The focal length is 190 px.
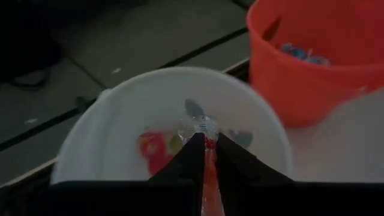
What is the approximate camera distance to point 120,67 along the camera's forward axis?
1.651 metres

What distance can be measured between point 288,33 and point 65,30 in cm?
250.4

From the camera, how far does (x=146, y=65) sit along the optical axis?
163.2 cm

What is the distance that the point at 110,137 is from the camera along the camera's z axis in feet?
0.523

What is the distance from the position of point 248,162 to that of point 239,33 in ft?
6.101

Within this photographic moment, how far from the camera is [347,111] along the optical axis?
0.833 ft

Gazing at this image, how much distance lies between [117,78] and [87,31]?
889 mm

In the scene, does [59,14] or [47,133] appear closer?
[47,133]

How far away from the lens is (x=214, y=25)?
185.2 cm

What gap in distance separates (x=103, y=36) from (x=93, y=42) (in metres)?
0.124

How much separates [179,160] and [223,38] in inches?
71.00

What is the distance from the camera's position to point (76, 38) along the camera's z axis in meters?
1.985

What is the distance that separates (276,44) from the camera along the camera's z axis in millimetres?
276

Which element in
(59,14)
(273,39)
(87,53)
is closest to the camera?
(273,39)

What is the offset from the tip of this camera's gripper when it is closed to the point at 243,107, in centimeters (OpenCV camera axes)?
(2.8, -2.1, 3.8)

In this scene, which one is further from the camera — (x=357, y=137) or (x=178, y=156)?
(x=357, y=137)

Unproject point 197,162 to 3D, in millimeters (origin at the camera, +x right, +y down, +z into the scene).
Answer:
(1, 19, 70)

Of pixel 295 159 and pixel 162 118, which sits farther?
pixel 295 159

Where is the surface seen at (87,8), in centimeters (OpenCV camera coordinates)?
(-128.3, -122.8, 233.5)

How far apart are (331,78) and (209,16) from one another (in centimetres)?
202.5

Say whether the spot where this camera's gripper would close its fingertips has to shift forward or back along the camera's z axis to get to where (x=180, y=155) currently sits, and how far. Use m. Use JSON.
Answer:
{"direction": "back", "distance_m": 0.033}

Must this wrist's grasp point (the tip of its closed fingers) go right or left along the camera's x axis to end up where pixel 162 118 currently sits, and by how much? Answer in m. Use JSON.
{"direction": "left", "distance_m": 0.038}

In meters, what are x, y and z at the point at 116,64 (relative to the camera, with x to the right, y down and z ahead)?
(-0.670, -0.387, 1.677)

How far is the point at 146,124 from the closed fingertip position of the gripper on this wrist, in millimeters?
81

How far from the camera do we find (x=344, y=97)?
0.182 m

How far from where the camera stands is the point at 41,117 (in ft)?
4.642

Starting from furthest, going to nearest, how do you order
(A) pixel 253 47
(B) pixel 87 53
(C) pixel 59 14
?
(C) pixel 59 14
(B) pixel 87 53
(A) pixel 253 47
